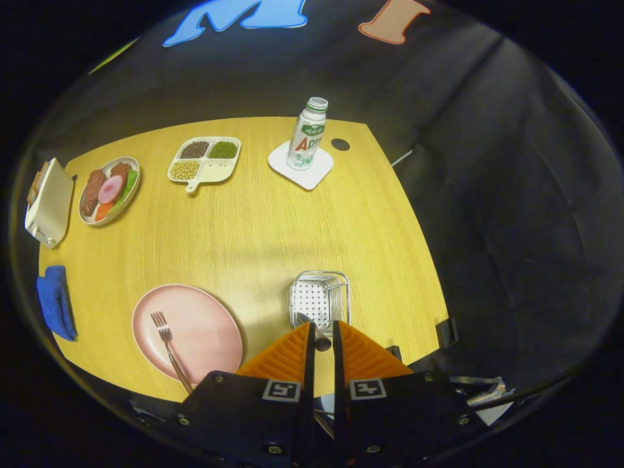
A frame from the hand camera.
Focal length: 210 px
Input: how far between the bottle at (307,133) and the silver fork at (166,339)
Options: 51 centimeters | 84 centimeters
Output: 51 centimeters
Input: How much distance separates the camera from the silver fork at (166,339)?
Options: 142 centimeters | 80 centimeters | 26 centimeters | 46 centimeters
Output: 26 centimeters
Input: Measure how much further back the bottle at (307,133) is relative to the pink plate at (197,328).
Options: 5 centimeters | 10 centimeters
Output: 10 centimeters
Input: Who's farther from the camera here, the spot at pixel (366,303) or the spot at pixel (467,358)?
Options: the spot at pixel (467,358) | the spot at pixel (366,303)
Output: the spot at pixel (467,358)
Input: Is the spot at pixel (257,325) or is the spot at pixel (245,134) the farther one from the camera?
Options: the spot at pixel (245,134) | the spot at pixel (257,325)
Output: the spot at pixel (245,134)
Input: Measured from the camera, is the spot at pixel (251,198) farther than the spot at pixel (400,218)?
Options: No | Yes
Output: No
